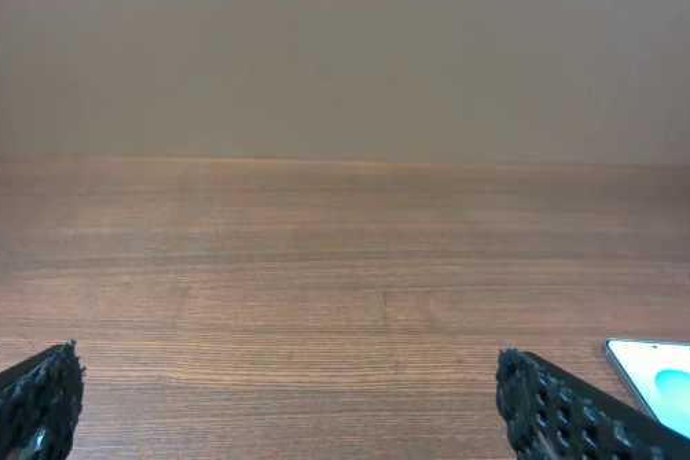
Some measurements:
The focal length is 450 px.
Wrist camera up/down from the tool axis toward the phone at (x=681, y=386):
Down
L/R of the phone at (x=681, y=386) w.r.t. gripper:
Right
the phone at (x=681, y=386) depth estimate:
29cm
